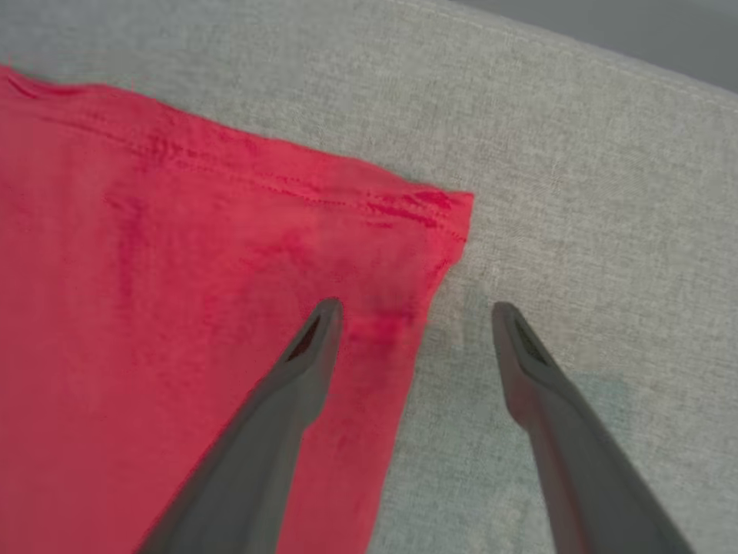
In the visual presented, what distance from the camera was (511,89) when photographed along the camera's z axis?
0.501 feet

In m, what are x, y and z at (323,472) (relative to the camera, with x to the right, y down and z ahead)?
(-0.018, 0.075, 0.147)

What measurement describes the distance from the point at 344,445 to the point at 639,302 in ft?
0.44

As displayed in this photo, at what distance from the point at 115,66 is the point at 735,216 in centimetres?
26.7

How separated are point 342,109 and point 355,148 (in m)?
0.02

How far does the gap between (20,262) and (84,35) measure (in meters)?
0.10

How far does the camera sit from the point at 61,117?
0.501 feet

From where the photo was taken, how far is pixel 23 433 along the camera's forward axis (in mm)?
152

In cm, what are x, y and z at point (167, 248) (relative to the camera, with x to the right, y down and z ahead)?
(-7.8, -1.1, 15.1)

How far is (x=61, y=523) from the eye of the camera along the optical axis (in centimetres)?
15.3

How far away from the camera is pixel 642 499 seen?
0.174 feet

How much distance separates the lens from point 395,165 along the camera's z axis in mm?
151

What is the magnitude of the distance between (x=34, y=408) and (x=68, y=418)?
14 millimetres

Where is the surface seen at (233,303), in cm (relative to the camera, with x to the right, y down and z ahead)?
(-5.2, 1.0, 15.0)

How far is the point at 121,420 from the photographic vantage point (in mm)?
150

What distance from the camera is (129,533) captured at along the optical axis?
5.73 inches

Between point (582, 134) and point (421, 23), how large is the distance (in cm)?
8.2

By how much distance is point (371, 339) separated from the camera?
14.8 centimetres
